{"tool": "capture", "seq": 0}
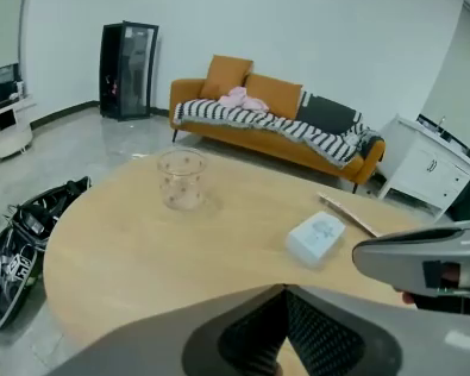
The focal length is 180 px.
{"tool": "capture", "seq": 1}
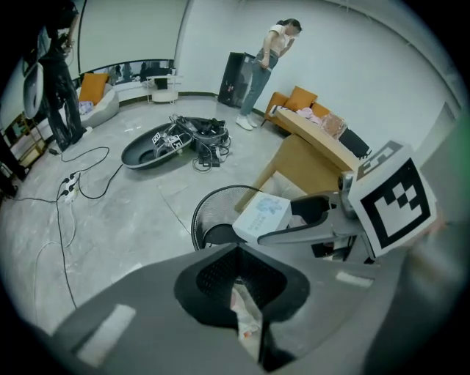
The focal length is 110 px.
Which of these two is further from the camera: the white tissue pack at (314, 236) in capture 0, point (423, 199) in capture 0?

point (423, 199) in capture 0

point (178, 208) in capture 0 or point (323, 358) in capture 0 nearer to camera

point (323, 358) in capture 0

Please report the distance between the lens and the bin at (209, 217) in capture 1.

about 0.505 m

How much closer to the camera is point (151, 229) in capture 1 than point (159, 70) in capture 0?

1.544 m

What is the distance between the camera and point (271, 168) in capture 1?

about 0.368 m

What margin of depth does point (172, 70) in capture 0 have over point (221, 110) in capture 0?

about 0.561 m

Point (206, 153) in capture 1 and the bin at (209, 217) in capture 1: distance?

about 0.454 m

